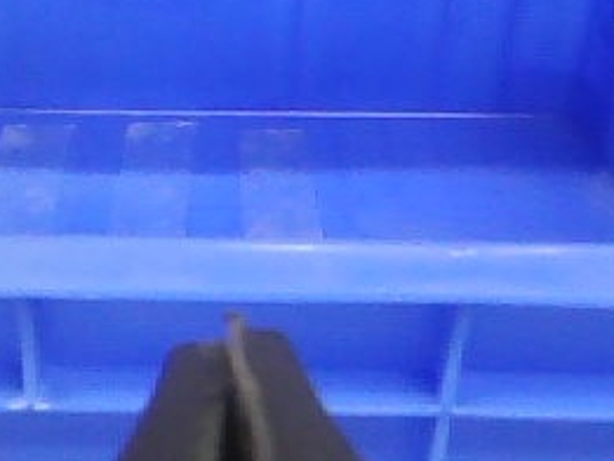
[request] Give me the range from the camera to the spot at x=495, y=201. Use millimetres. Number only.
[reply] 484
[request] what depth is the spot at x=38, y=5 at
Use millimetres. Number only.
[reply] 477
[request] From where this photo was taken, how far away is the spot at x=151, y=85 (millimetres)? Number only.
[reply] 505
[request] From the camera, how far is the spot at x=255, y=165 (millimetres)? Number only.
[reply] 492
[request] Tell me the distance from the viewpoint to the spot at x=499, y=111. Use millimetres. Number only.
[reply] 528
